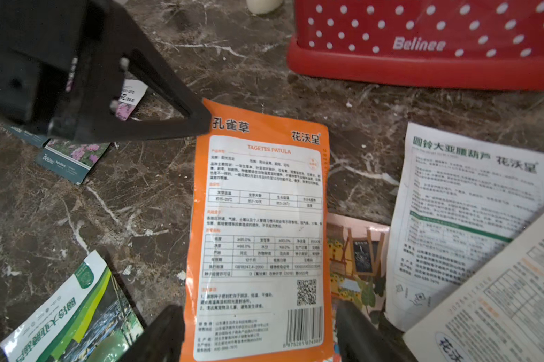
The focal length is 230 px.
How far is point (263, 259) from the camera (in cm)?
16.2
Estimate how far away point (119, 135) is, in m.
0.121
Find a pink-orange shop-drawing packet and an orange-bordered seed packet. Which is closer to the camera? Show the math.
Pink-orange shop-drawing packet: pixel (356, 249), depth ~ 19.9 cm
Orange-bordered seed packet: pixel (262, 227), depth ~ 16.6 cm
Compare the depths: 16.6 < 19.9
Closer: orange-bordered seed packet
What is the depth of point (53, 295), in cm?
24.2
